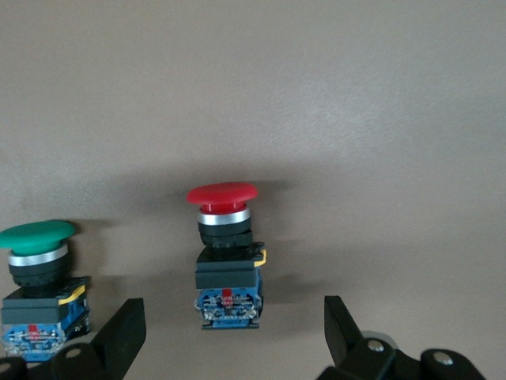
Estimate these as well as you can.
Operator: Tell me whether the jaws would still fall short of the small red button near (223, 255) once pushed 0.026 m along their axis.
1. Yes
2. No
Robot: 2.
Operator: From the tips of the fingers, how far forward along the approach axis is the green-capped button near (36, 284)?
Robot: 0.6 in
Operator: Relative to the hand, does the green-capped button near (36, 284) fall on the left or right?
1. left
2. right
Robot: 1.
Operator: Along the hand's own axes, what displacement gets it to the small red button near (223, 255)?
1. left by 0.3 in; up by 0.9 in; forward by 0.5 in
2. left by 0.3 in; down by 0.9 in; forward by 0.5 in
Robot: 1.
